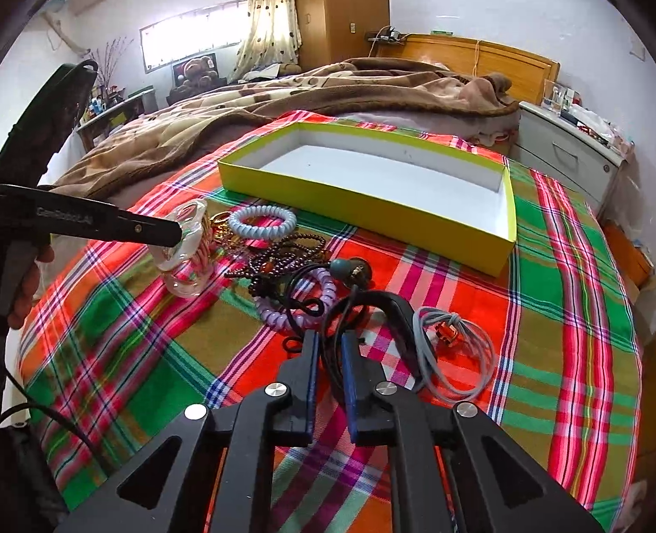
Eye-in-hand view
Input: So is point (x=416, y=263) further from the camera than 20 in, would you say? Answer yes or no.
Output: No.
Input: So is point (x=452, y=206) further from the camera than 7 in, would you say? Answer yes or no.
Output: Yes.
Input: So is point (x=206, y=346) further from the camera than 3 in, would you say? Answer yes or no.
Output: Yes.
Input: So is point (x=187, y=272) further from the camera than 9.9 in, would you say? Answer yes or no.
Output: No.
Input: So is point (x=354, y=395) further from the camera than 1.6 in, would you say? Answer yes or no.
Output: Yes.
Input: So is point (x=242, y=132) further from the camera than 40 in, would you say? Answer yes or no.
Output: No.
